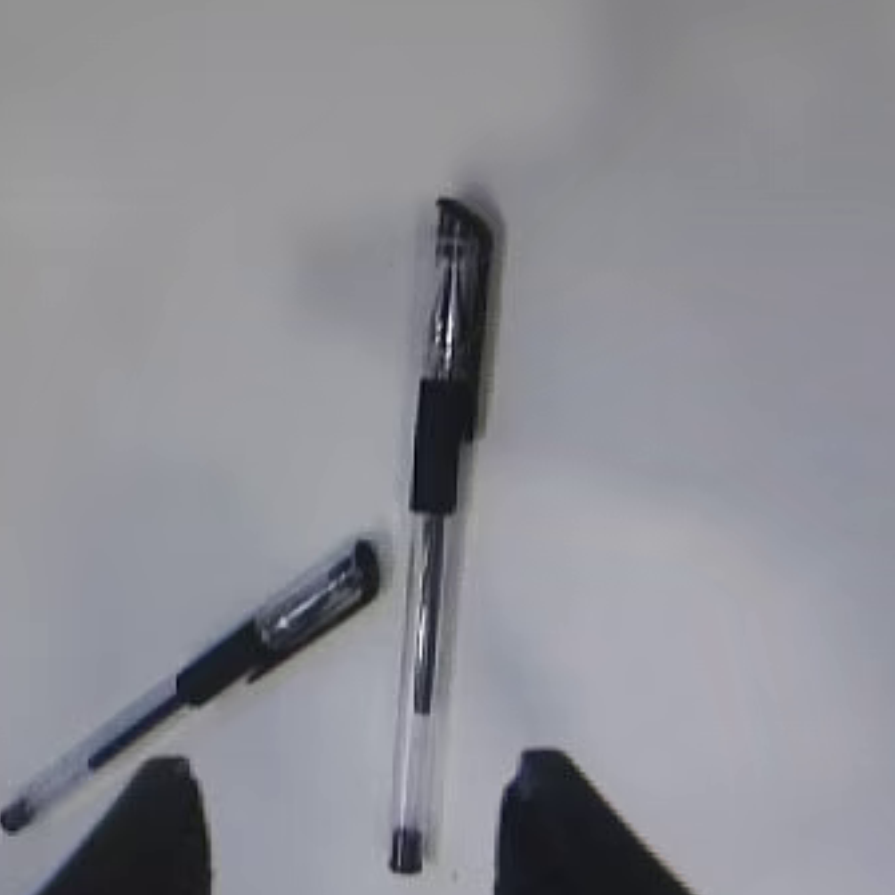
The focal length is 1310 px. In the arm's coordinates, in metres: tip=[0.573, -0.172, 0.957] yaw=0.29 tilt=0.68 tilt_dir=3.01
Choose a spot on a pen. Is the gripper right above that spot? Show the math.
Pen: at (340, 586)
Going straight down, the gripper lands at: (826, 536)
Offset right in the image ≈ -0.105 m
Offset up in the image ≈ -0.021 m
Image right, in the arm's axes = (cos(yaw), sin(yaw)) = (cos(0.29), sin(0.29)) = (0.958, 0.286)
Image up, in the arm's axes = (-sin(yaw), cos(yaw)) = (-0.286, 0.958)
Move = offset right * image right + offset up * image up = -0.105 * (0.958, 0.286) + (-0.021) * (-0.286, 0.958) = (-0.095, -0.050) m
Goal = tip + move = (0.573, -0.172) + (-0.095, -0.050) = (0.478, -0.222) m
Length of the move = sqrt((-0.095)^2 + (-0.050)^2) = 0.107 m
Lined up (within 0.02 m)? 0.107 >= 0.02, so no
